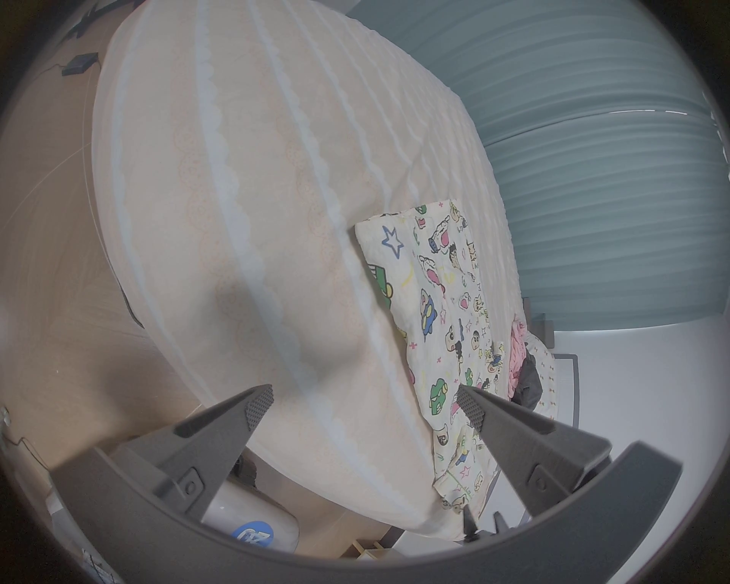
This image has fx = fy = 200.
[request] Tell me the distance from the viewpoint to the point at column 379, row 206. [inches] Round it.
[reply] 8
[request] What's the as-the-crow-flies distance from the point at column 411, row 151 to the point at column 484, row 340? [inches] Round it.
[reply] 17
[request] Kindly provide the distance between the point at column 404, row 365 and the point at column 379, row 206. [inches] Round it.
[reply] 7
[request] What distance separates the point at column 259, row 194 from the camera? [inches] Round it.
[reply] 5
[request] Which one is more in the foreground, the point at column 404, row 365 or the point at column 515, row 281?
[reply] point at column 404, row 365
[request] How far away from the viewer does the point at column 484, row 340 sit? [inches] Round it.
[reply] 17
